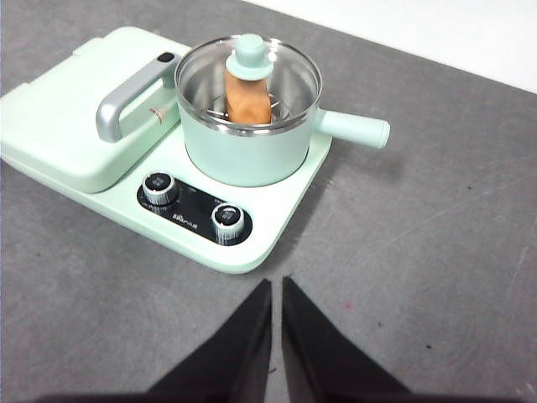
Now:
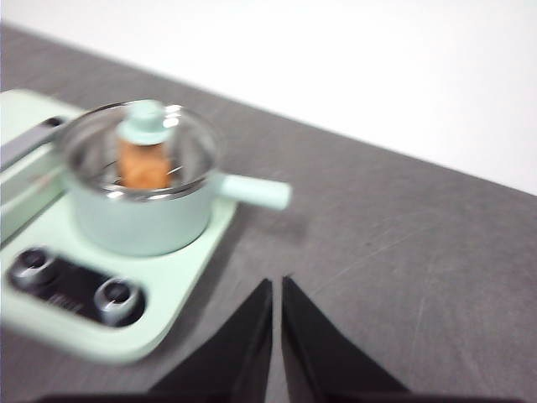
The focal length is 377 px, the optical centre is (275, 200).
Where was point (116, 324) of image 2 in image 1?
[226, 242]
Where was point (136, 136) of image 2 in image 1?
[242, 71]
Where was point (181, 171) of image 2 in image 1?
[280, 106]
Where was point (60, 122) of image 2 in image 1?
[174, 56]
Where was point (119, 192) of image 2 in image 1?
[226, 126]
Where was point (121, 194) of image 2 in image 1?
[228, 127]
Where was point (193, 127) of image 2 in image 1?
[293, 62]
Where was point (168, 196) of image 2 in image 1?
[270, 131]
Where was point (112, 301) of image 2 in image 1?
[223, 223]
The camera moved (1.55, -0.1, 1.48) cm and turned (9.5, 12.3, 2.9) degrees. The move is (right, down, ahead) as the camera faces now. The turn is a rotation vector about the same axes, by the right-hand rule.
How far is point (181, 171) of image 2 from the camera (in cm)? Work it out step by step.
In image 1: (280, 106)
Lens distortion: small
Corrected for the turn = (280, 106) rotated by (-9.5, -12.3, -2.9) degrees = (196, 171)
Shift in x = 196 − 181 = 15 px
Pixels from centre = 196 − 275 = -79 px
Depth = (focal length × move right − pixels from centre × move ahead) ÷ shift = (377 × 1.55 − (-79) × 1.48) ÷ 15 = (584.35 − (-116.92)) ÷ 15 = 701.27 ÷ 15 = 46.8 cm
